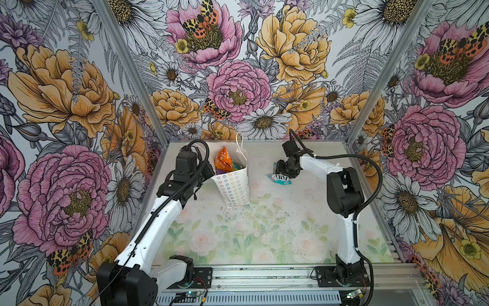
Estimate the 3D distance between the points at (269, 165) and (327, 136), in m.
0.469
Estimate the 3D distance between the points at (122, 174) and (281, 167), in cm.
72.4
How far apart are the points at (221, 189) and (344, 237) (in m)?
0.477
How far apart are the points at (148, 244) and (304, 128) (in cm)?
104.3
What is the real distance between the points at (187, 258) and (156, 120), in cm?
78.5
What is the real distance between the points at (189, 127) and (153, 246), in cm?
87.4
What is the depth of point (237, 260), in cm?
80.4
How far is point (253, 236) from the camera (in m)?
0.862
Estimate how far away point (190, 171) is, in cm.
60.4
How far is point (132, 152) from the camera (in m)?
0.930
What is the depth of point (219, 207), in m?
0.950
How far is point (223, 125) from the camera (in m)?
1.187
